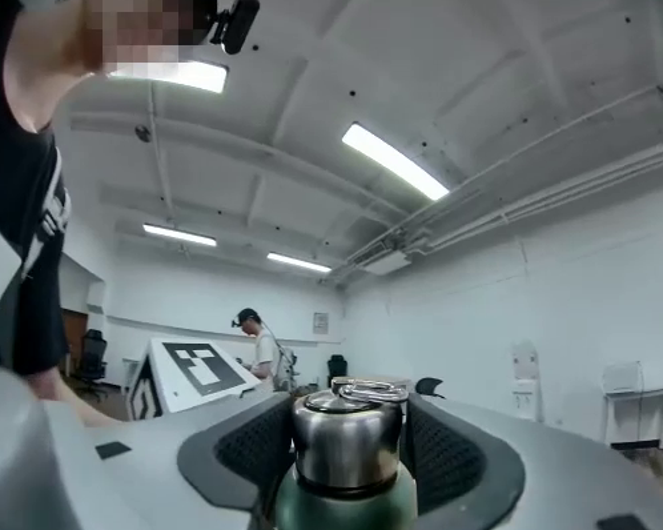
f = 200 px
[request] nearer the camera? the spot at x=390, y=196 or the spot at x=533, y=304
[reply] the spot at x=533, y=304
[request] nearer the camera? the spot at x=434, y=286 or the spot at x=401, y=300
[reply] the spot at x=434, y=286
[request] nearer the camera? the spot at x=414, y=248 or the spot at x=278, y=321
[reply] the spot at x=414, y=248
